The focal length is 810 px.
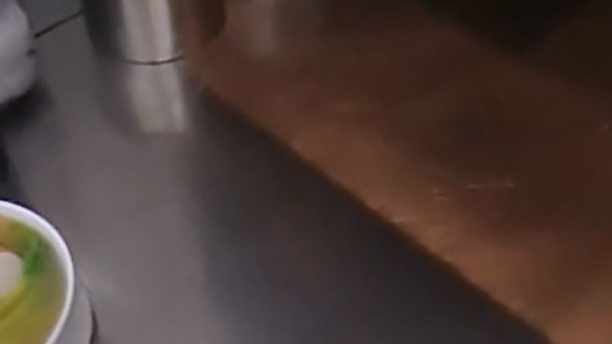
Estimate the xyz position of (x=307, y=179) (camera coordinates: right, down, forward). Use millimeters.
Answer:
(1, 8, 752)

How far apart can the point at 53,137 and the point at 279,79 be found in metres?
0.242

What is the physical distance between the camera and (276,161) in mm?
786

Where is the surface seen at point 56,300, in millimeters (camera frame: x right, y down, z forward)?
(-180, 93, 567)

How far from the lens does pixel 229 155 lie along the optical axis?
2.669 feet

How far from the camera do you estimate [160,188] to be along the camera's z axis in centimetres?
82.0

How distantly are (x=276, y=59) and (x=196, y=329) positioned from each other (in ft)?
1.067

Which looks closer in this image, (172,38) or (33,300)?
(33,300)

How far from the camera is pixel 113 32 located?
33.37 inches

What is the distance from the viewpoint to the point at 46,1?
891 mm

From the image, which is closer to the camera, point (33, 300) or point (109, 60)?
point (33, 300)

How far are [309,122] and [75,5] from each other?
0.314m

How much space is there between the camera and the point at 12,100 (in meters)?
0.787

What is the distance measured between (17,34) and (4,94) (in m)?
0.060

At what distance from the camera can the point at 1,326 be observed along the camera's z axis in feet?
1.832

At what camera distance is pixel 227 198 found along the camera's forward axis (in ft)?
2.645

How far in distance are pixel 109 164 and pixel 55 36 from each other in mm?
182

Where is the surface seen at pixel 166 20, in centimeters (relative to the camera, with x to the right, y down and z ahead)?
(-14.5, -15.6, 83.7)

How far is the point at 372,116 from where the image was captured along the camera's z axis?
81.7 cm

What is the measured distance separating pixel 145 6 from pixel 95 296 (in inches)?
12.49

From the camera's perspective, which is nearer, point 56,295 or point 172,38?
point 56,295
